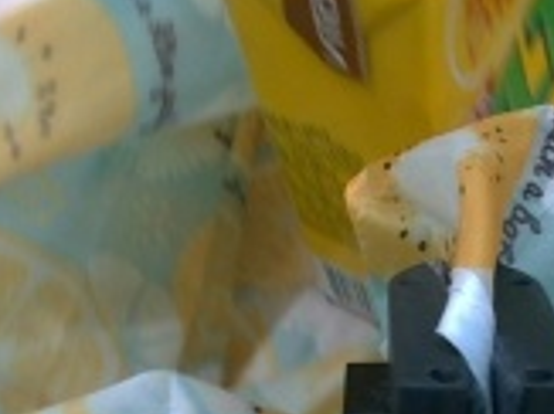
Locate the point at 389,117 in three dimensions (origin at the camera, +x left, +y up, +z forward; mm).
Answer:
(-17, 13, 110)

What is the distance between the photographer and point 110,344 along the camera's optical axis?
0.194m

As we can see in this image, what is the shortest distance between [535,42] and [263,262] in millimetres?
97

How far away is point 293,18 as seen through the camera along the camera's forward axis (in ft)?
0.403

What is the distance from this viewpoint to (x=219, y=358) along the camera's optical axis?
0.196m

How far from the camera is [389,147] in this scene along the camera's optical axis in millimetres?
118

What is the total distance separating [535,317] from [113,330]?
0.432 ft

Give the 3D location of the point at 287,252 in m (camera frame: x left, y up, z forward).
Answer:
(-0.003, -0.013, 0.205)

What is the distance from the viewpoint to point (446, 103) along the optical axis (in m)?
0.103

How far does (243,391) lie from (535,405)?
12.6cm

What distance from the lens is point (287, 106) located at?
13.7cm

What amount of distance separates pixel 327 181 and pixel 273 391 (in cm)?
6.4

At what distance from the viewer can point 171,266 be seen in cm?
19.5

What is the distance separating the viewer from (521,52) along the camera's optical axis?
134mm

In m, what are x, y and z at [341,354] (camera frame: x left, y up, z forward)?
(-0.017, -0.038, 0.188)

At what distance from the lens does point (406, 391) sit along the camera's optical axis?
0.242 ft
